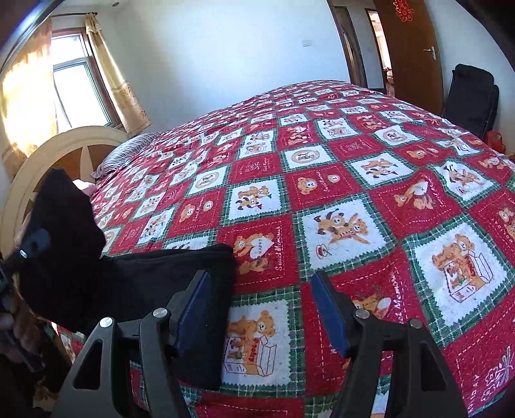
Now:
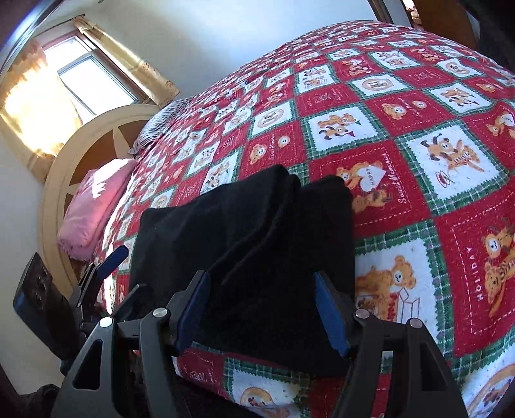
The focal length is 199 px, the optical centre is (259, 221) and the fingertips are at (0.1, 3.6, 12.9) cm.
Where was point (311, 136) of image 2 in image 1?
[228, 205]
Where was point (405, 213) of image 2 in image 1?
[277, 278]
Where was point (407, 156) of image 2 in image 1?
[296, 230]
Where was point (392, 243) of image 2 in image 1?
[261, 301]
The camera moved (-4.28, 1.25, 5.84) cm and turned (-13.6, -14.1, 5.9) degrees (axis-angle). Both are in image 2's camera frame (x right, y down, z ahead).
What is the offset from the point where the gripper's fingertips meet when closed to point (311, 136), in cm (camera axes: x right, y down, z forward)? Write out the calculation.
Same point in image 1: (228, 205)
Lens distortion: too large to triangulate
Depth ≈ 22.0 cm
Right of the camera ≈ 6.2 cm
Down from the camera ≈ -10.3 cm
From the fingertips = (right, down, depth) − fingertips = (6.2, -10.3, 22.0) − (0.1, 3.6, 12.9) = (6.1, -13.9, 9.1) cm
Is that point where the fingertips would close? no
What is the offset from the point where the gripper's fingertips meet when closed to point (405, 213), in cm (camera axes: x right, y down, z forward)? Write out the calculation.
Same point in image 1: (277, 278)
Lens distortion: too large to triangulate
Depth ≈ 11.7 cm
Right of the camera ≈ 10.7 cm
Down from the camera ≈ -0.6 cm
From the fingertips = (right, down, depth) − fingertips = (10.7, -0.6, 11.7) − (0.1, 3.6, 12.9) = (10.6, -4.2, -1.2) cm
Is that point where the fingertips would close? no
